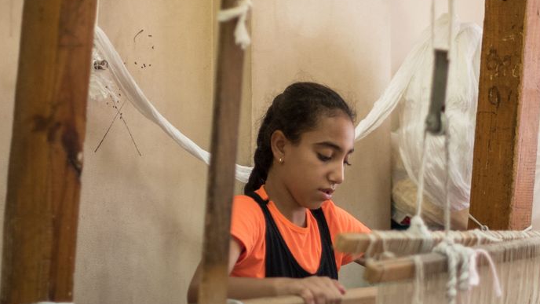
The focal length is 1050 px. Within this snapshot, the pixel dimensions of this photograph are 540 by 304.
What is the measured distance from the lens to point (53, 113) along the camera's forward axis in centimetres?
239

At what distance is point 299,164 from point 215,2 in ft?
3.80

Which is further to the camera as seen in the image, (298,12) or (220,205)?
(298,12)

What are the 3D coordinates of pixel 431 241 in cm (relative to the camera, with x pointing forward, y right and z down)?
(240, 37, 21)

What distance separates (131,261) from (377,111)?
116 cm

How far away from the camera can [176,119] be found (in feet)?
13.8

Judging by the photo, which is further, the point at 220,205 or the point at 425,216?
the point at 425,216

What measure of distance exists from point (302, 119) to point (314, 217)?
0.41m

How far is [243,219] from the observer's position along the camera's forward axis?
3.20 m

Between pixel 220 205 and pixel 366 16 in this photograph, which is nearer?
pixel 220 205

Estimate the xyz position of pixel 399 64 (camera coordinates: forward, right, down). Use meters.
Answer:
(5.08, 0.63, -0.43)

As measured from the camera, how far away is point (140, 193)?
13.4ft

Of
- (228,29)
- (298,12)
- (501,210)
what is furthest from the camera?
(298,12)

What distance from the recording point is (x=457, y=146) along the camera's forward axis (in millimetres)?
4471

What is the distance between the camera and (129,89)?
3502 mm

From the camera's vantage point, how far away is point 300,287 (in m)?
2.51

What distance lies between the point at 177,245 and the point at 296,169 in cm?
106

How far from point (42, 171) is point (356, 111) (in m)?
2.60

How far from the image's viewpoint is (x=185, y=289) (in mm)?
4257

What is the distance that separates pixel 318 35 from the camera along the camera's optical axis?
4.61 meters

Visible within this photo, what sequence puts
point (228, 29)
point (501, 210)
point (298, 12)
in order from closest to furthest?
1. point (228, 29)
2. point (501, 210)
3. point (298, 12)

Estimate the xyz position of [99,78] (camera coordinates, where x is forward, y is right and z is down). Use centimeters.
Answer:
(361, -58, -25)

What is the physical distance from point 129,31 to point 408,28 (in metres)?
1.66
